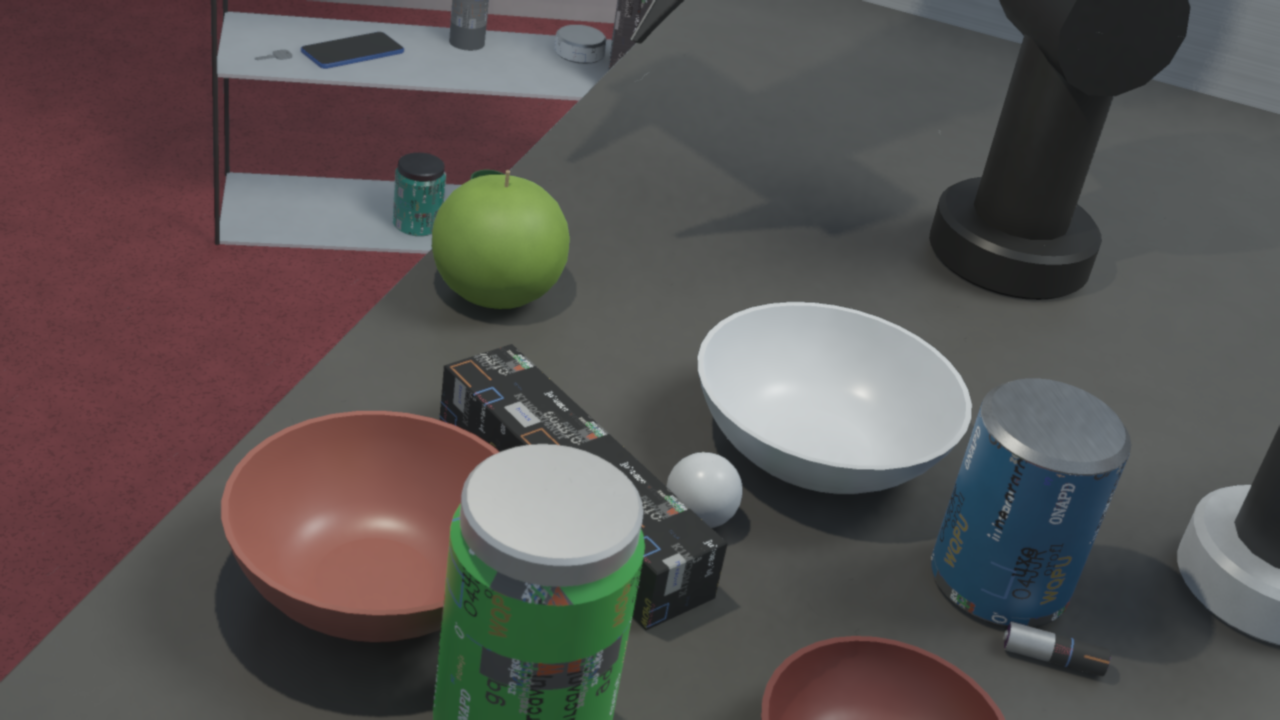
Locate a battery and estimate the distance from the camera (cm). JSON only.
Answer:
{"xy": [1057, 649], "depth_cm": 79.1}

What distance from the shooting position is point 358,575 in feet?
2.55

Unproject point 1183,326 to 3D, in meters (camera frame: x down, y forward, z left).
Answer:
(-0.023, 1.084, -0.368)

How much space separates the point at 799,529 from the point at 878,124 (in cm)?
51.1

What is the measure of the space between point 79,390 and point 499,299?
151.8 cm

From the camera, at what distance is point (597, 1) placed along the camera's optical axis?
11.683ft

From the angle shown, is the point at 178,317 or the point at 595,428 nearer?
the point at 595,428

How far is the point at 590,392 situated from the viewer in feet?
3.05

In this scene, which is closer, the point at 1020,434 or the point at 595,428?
the point at 1020,434

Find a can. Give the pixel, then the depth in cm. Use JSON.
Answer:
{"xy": [1029, 501], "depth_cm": 76.6}

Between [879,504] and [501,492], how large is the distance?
31.0cm

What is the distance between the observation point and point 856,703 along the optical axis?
2.454ft

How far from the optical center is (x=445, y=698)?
2.220 feet

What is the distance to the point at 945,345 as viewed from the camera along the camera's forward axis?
1023mm

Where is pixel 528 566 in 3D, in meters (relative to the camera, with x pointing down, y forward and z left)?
(0.079, 0.611, 0.043)

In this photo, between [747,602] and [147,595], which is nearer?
[147,595]

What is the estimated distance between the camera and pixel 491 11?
3.54 metres

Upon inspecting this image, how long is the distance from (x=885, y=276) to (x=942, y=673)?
1.300 feet

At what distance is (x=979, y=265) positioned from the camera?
1.08 meters
